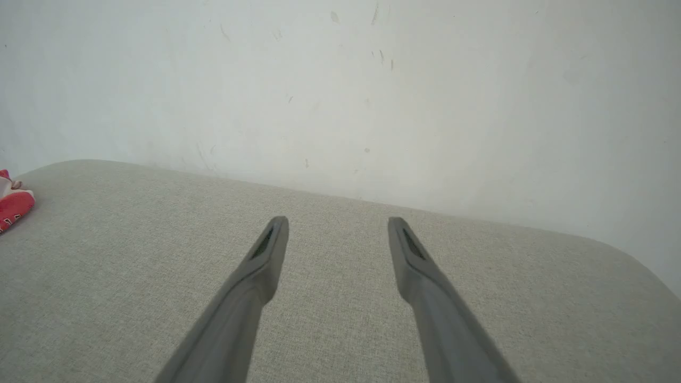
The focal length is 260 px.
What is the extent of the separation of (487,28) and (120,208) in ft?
1.856

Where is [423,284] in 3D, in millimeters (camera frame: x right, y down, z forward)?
(25, 27, 76)

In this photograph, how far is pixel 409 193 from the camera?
51.7 cm

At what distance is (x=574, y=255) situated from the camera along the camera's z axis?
0.331 metres

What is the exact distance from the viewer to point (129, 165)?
0.518 m

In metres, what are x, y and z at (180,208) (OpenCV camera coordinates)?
(-0.219, 0.024, 0.362)

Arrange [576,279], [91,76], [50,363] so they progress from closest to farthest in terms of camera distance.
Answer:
[50,363] < [576,279] < [91,76]

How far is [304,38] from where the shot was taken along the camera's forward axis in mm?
422

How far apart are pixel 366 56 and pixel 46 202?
0.530 m

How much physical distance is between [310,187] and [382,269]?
0.325 meters

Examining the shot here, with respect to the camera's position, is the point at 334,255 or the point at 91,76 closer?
the point at 334,255

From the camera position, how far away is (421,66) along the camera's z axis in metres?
0.400

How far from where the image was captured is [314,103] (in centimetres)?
47.4

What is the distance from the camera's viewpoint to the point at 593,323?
239 mm

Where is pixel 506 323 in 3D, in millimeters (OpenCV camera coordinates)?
(153, 119, 231)

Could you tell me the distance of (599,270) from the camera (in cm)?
31.1

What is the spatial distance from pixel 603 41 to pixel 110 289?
25.26 inches

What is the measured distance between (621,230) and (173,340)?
0.681 meters

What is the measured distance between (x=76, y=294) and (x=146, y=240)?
0.079 m

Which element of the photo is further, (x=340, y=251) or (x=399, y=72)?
(x=399, y=72)

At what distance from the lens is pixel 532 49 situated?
35.2 centimetres

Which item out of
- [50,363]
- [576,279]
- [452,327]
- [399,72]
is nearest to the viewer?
[452,327]

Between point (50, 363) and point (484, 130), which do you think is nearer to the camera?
point (50, 363)
